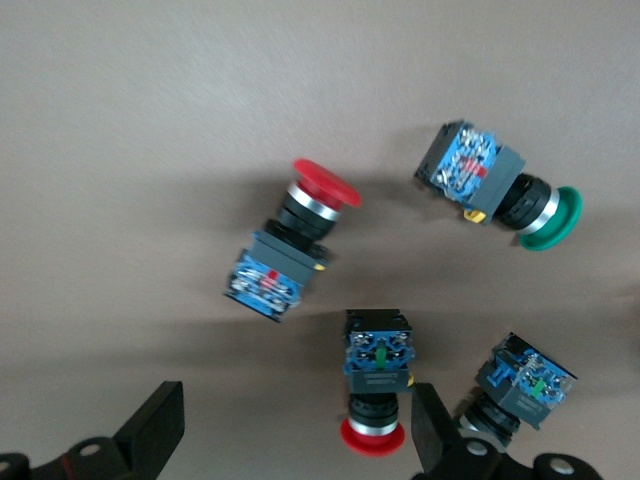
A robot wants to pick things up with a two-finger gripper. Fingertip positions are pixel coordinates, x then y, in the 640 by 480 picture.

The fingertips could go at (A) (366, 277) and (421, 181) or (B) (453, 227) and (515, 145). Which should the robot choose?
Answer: B

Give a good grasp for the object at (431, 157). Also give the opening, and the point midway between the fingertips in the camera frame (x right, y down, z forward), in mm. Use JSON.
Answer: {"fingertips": [[445, 227], [511, 136]], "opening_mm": 58, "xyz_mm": [84, -33, 209]}

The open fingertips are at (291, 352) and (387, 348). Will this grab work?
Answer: No

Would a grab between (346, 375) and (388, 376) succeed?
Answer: No

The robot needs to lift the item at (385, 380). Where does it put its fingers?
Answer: [[323, 371], [415, 370]]

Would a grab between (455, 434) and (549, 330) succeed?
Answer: Yes

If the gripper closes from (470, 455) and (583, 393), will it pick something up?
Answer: No

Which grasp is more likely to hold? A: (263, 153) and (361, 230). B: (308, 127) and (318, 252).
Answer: A

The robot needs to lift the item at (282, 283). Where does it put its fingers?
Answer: [[242, 208], [341, 264]]

